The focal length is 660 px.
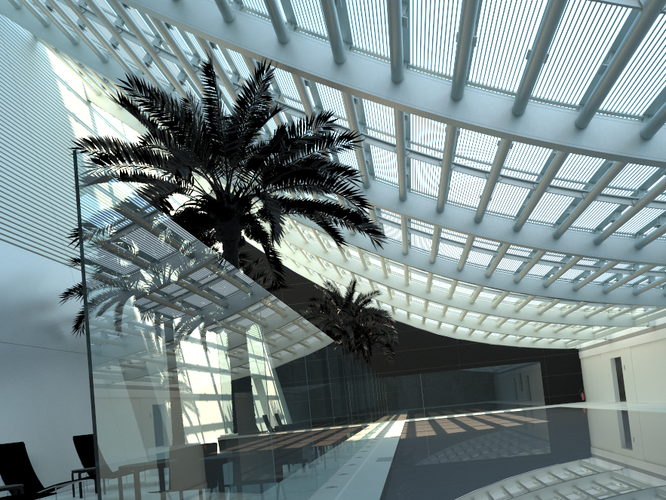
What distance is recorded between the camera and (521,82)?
9499 mm

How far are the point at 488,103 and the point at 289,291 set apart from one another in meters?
32.3

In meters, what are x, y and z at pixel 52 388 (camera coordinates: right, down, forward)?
(-6.33, 3.10, 14.71)

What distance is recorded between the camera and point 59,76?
75.8 ft

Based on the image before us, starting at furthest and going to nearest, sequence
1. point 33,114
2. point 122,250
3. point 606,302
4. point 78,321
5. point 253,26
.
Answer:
point 606,302, point 33,114, point 78,321, point 253,26, point 122,250

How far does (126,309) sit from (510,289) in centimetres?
1934

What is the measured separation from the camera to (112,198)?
3.83 m

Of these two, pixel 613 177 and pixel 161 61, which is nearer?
pixel 613 177

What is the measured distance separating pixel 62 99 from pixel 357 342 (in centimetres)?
2054

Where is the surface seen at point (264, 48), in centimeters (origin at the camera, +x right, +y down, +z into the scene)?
(-107, -311, 1106)

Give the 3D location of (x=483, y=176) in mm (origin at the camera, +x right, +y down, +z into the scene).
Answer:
(3008, -1444, 13436)

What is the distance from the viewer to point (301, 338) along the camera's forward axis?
32.1 ft

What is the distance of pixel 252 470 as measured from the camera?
5922 mm

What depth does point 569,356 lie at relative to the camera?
3894cm

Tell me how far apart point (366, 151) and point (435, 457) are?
696cm

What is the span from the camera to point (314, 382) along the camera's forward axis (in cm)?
1057

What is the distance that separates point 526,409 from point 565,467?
28.6 m

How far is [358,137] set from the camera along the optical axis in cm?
1370

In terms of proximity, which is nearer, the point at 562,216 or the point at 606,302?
the point at 562,216

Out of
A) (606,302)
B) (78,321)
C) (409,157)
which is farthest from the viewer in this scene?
(606,302)

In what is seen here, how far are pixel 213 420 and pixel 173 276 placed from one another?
47.7 inches

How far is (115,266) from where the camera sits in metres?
3.72

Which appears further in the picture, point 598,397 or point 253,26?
point 598,397
